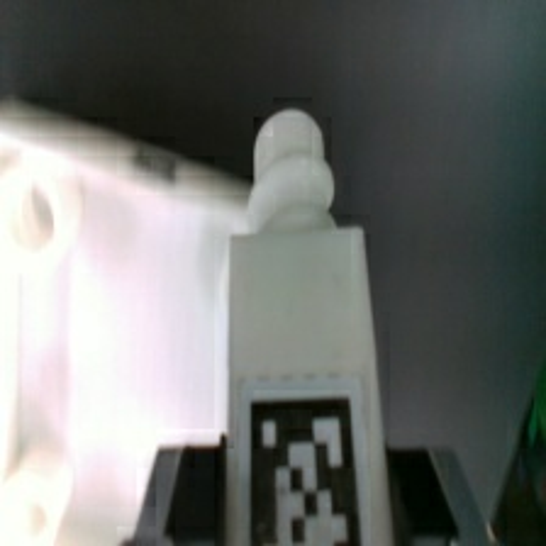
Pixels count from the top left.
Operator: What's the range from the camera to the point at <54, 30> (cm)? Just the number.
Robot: 20.5
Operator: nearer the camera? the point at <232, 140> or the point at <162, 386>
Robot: point at <232, 140>
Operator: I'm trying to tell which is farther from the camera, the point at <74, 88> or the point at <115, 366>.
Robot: point at <115, 366>
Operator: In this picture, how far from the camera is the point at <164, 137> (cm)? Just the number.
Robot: 21.9
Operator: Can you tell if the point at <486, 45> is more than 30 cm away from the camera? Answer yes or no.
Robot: No
